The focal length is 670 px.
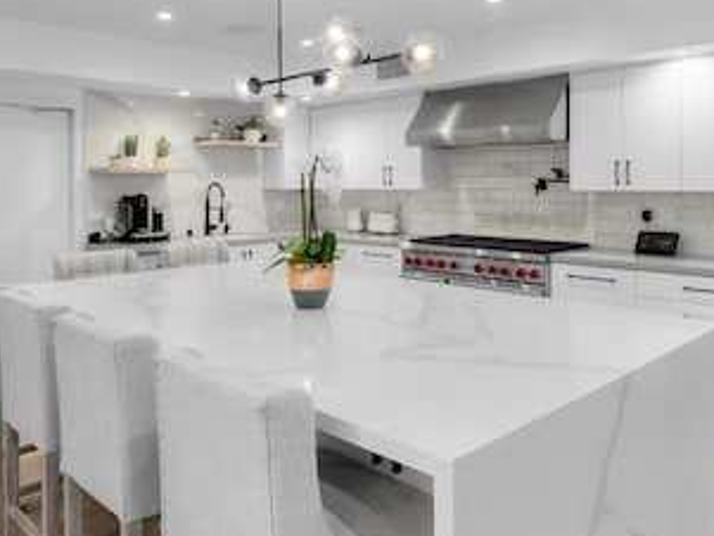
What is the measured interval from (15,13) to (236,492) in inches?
151

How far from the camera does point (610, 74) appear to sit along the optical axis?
4.40 metres

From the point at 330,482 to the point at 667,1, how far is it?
11.2ft

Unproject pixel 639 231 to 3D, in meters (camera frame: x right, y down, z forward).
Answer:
(1.95, -0.28, 4.78)

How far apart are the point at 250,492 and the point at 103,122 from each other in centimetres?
469

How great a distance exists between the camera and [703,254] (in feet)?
14.8

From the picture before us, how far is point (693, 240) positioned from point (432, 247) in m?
1.76

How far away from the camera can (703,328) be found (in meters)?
2.24

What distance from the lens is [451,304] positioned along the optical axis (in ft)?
8.86

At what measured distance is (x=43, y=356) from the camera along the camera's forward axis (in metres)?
2.19

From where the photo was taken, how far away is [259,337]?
2.17 metres

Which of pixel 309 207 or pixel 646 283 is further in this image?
pixel 646 283

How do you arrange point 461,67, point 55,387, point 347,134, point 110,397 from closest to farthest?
point 110,397 → point 55,387 → point 461,67 → point 347,134

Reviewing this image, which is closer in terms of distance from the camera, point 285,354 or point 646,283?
point 285,354

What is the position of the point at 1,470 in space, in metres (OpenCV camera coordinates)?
(-1.41, 0.78, 2.68)

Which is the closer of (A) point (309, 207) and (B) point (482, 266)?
(A) point (309, 207)

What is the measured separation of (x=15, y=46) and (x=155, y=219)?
6.38 ft

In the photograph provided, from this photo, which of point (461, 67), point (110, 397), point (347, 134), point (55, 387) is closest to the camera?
point (110, 397)

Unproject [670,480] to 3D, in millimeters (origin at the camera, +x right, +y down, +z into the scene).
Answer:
(863, 573, 2001)

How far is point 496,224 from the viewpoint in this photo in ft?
18.3

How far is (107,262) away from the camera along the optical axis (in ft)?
12.7

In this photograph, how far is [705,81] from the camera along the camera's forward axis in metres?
4.01

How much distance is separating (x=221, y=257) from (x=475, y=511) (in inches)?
132
